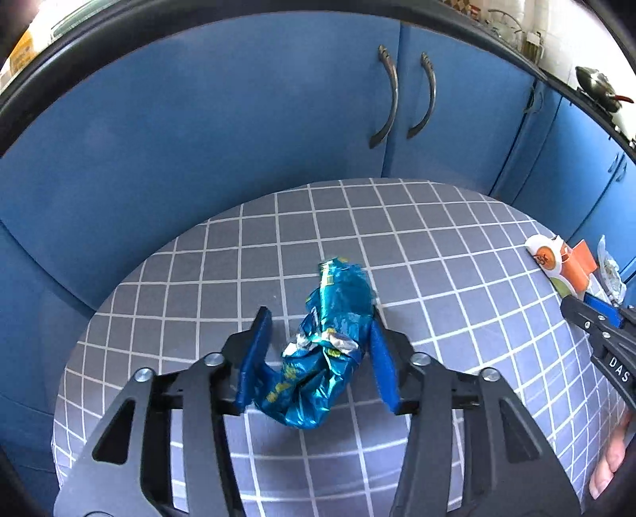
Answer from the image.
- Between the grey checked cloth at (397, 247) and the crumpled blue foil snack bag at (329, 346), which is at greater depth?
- The grey checked cloth
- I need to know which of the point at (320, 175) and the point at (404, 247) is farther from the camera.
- The point at (320, 175)
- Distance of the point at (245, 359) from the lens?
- 3.1 inches
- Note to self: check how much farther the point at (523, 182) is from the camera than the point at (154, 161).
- 28.5 inches
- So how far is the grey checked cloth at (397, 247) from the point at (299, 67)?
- 5.6 inches
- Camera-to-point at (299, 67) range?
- 5.3 inches
